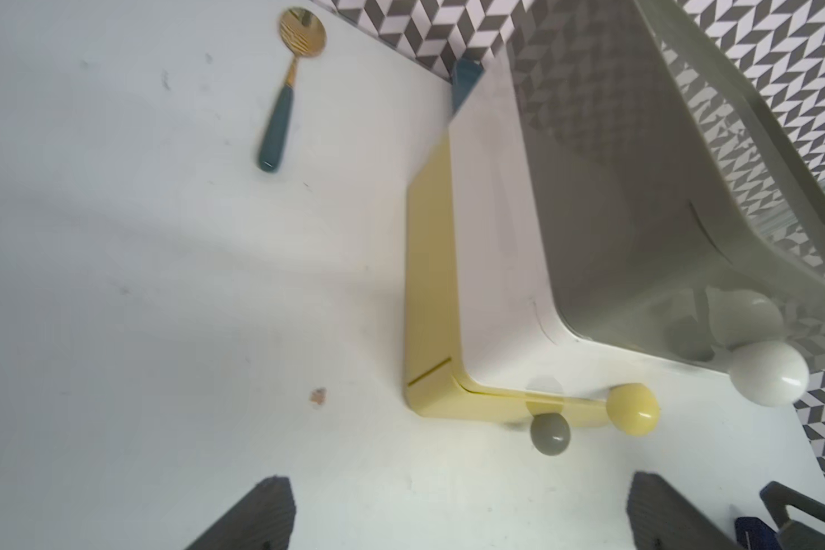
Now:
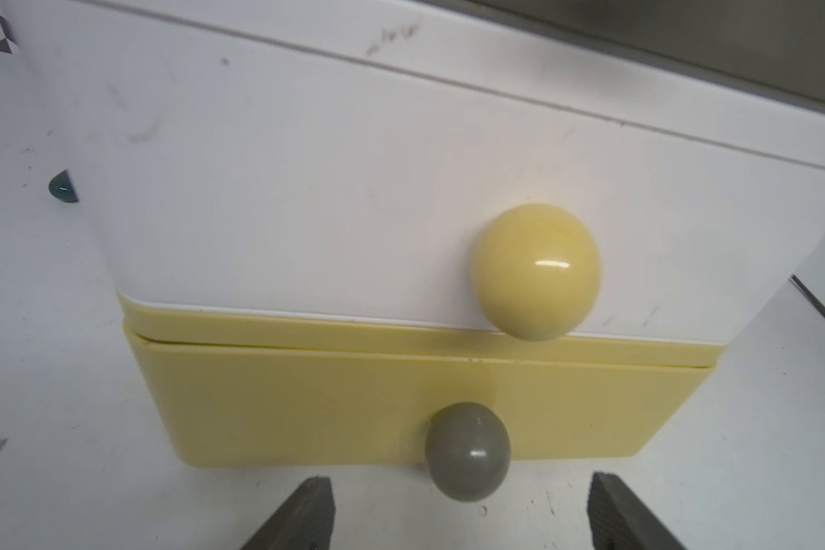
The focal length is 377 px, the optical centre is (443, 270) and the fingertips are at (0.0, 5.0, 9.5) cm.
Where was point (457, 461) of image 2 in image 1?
[547, 438]
